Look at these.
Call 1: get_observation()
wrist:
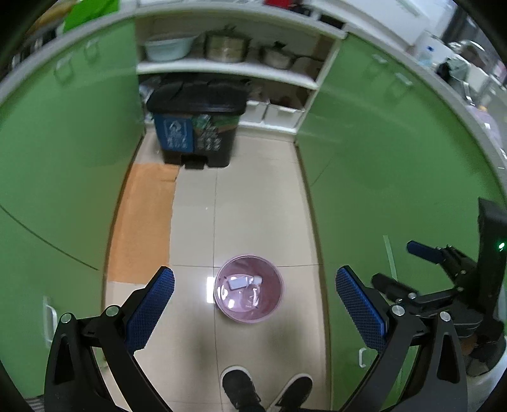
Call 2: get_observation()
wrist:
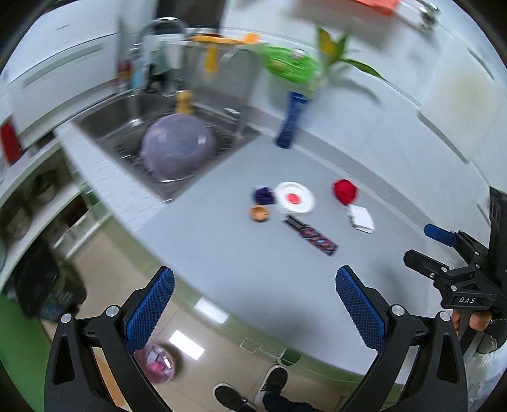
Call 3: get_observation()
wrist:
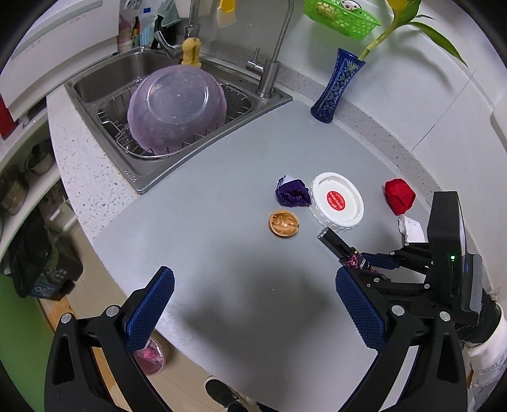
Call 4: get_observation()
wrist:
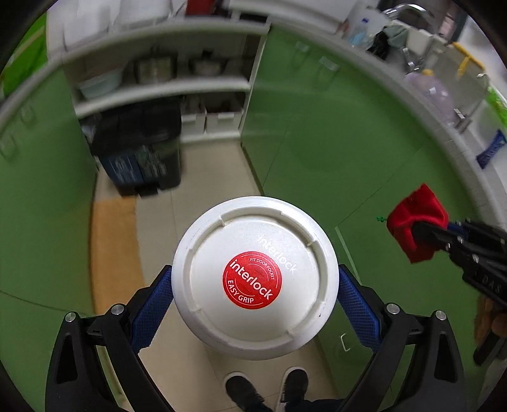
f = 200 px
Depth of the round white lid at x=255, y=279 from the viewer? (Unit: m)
Approximately 0.098 m
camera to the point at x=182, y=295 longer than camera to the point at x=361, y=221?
Nope
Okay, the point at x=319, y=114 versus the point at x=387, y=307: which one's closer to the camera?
The point at x=387, y=307
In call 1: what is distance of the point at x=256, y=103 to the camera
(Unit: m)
Approximately 0.924 m
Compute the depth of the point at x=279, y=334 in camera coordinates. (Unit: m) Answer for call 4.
Approximately 0.086 m
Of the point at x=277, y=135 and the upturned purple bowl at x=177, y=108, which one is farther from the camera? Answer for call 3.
The point at x=277, y=135
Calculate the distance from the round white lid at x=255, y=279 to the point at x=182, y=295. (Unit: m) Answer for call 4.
Approximately 0.039 m
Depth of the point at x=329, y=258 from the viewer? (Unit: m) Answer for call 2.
Approximately 0.373 m
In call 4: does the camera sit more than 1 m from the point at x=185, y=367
Nope
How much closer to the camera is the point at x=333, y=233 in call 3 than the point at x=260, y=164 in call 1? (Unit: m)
0.794 m
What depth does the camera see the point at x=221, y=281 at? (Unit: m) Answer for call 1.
Approximately 0.656 m
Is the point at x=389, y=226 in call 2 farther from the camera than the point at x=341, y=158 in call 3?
Yep
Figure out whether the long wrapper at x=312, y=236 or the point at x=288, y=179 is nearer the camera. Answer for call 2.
The long wrapper at x=312, y=236
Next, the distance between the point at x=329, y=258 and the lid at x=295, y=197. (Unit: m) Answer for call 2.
Approximately 0.160 m
